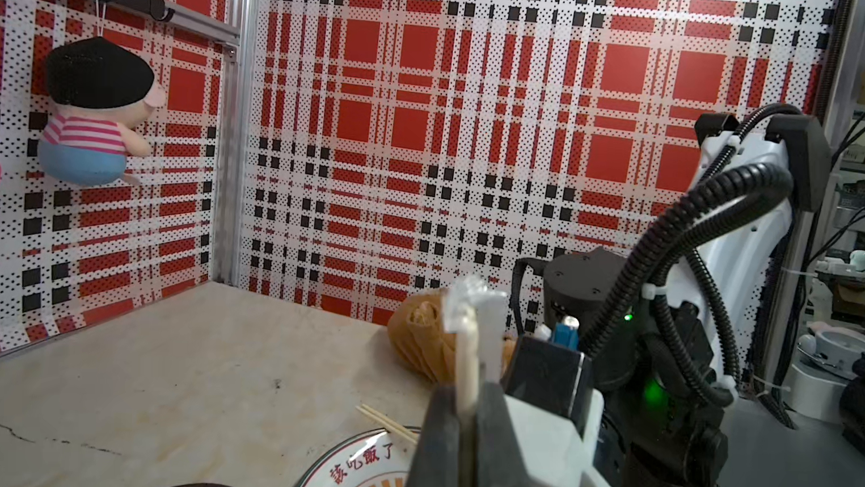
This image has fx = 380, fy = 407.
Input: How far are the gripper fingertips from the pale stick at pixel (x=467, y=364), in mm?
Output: 20
